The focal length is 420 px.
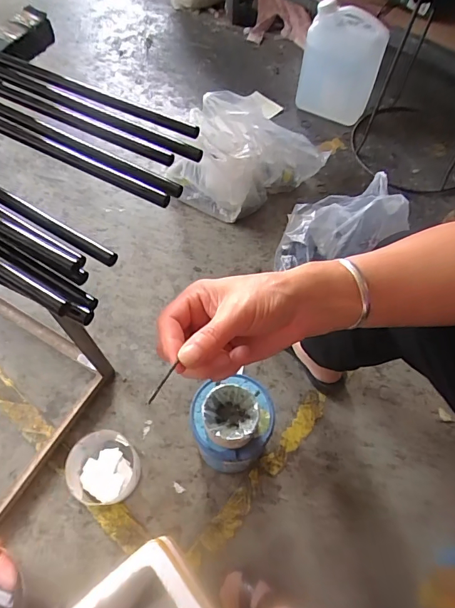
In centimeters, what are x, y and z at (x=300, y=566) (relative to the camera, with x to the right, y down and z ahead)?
(11.2, 40.4, 65.9)

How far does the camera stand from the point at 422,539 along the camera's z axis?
0.70 metres

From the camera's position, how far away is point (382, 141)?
1.17 m

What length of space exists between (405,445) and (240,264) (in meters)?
0.50

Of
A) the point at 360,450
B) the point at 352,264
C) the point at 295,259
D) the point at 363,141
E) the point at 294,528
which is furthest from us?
the point at 363,141

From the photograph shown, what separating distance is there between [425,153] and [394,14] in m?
0.54

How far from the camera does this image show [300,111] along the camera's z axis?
1230 millimetres

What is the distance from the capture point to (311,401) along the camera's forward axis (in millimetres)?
811

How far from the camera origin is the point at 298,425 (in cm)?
78.5

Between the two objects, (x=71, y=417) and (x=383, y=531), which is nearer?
(x=383, y=531)

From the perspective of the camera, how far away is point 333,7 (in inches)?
42.43

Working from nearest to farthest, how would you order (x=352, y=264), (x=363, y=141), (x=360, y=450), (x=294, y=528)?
(x=352, y=264)
(x=294, y=528)
(x=360, y=450)
(x=363, y=141)

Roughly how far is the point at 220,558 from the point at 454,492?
1.394ft

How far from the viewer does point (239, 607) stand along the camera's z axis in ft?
2.02

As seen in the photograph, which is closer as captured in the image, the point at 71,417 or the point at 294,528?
the point at 294,528

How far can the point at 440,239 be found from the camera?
35.1 centimetres

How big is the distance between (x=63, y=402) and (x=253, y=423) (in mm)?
421

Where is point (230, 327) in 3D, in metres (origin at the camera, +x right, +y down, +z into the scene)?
(0.002, 0.016, 0.289)

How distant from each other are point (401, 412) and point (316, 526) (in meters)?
0.26

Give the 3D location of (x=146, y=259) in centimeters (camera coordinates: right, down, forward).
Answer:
(-18.5, -10.3, 95.3)

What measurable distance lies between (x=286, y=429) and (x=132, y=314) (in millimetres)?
391

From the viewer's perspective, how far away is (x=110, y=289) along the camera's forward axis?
0.92 meters
